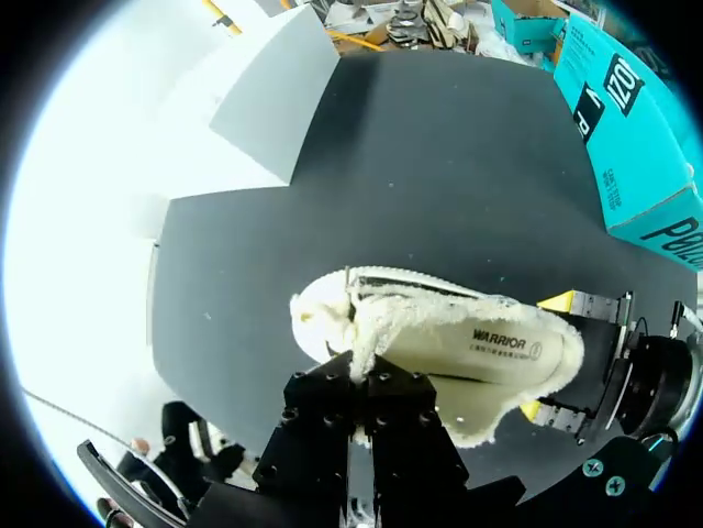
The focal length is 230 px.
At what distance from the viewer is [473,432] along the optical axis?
9.4 centimetres

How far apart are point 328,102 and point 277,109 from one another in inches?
4.16

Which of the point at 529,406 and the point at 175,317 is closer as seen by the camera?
the point at 529,406

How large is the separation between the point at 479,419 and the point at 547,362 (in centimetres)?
9.9

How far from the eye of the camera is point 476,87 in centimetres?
21.3

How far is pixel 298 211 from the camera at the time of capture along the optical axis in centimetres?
26.6

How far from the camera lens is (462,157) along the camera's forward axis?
0.700 feet

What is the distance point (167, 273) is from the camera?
35.5 cm

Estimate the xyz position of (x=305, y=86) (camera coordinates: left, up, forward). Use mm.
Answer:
(72, 255, 242)

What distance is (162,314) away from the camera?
0.353 m

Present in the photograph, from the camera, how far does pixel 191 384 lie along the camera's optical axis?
0.305m

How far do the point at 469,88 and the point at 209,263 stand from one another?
1.508 ft

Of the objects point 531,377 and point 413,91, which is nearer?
point 531,377

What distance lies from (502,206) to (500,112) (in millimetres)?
138

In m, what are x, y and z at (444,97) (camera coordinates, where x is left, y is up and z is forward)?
(-0.113, 0.226, 0.227)

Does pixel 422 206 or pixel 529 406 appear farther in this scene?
pixel 422 206

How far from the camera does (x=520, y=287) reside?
18.3 cm
